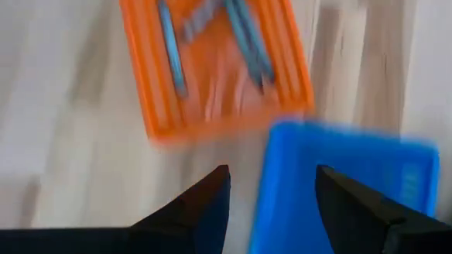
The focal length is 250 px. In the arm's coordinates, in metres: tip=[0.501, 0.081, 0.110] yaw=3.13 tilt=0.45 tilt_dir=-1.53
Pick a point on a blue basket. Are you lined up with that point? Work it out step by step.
Blue basket: pixel (392, 163)
Going straight down, the gripper lands at: (270, 168)
Gap right in the picture ≈ 0.087 m
Gap up in the picture ≈ 0.003 m
Picture right, in the arm's axes = (cos(yaw), sin(yaw)) = (cos(3.13), sin(3.13)) = (-1.000, 0.012)
Picture up, in the arm's axes = (-sin(yaw), cos(yaw)) = (-0.012, -1.000)
Move = gap right × picture right + gap up × picture up = 0.087 × (-1.000, 0.012) + 0.003 × (-0.012, -1.000) = (-0.087, -0.002) m
Goal = tip + move = (0.501, 0.081) + (-0.087, -0.002) = (0.414, 0.079) m
Length of the move = √((-0.087)² + (-0.002)²) = 0.087 m
Lined up (within 0.02 m)? 0.087 ≥ 0.02, so no
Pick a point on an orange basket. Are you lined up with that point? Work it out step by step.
Orange basket: pixel (226, 106)
Going straight down, the gripper lands at: (270, 168)
Gap right in the picture ≈ -0.037 m
Gap up in the picture ≈ 0.052 m
Picture right, in the arm's axes = (cos(yaw), sin(yaw)) = (cos(3.13), sin(3.13)) = (-1.000, 0.012)
Picture up, in the arm's axes = (-sin(yaw), cos(yaw)) = (-0.012, -1.000)
Move = gap right × picture right + gap up × picture up = -0.037 × (-1.000, 0.012) + 0.052 × (-0.012, -1.000) = (0.036, -0.052) m
Goal = tip + move = (0.501, 0.081) + (0.036, -0.052) = (0.537, 0.029) m
Length of the move = √(0.036² + (-0.052)²) = 0.063 m
Lined up (within 0.02 m)? 0.063 ≥ 0.02, so no
